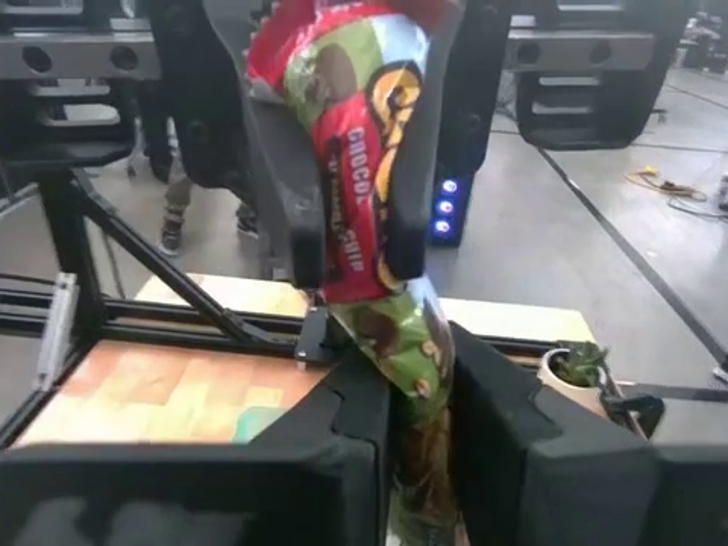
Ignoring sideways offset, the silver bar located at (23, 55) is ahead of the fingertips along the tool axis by 34 mm.
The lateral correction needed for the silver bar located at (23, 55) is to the left.
